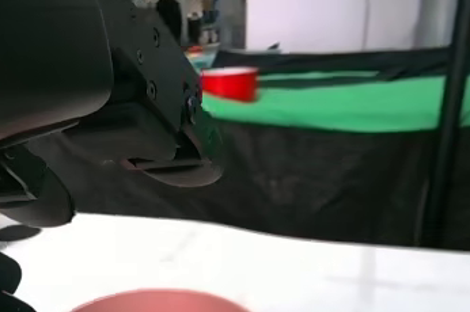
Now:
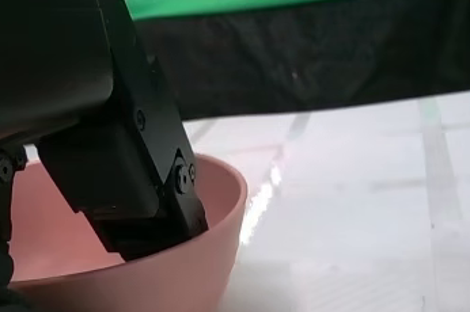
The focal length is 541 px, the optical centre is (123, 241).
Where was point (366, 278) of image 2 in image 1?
out of view
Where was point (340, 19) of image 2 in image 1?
[317, 146]
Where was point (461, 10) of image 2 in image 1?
[414, 160]
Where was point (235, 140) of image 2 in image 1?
[217, 253]
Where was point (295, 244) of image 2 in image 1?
out of view
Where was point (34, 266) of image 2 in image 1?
out of view
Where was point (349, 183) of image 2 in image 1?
out of view
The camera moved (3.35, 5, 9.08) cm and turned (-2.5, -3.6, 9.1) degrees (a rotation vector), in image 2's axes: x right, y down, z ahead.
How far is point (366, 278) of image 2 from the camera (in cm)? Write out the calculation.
Same point in image 1: out of view, so can't triangulate
Depth by eye: about 20.0 cm
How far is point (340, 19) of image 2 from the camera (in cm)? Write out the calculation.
Same point in image 1: (317, 146)
Lens distortion: small
With the camera's turn undone = (317, 146) rotated by (2.5, 3.6, -9.1) degrees = (338, 86)
Shift in y = 86 - 19 = 67 px
Pixels from centre = 86 - 241 = -155 px
Depth = (focal length * move down - pixels from centre * move ahead) / shift = (541 * 5 - (-155) * 9.08) / 67 = (2705 - (-1407.4)) / 67 = 4112.4 / 67 = 61.4 cm
